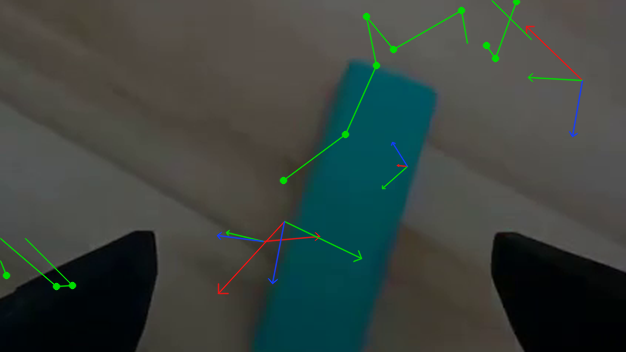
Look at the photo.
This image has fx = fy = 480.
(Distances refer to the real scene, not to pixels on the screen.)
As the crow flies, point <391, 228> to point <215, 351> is five centimetres.
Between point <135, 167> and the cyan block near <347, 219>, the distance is six centimetres.
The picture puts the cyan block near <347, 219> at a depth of twelve centimetres.
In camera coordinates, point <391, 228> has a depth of twelve centimetres.
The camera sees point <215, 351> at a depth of twelve centimetres.
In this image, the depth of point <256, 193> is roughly thirteen centimetres.
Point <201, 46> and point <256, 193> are four centimetres apart.
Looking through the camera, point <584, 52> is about fourteen centimetres away.
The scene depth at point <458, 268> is thirteen centimetres.
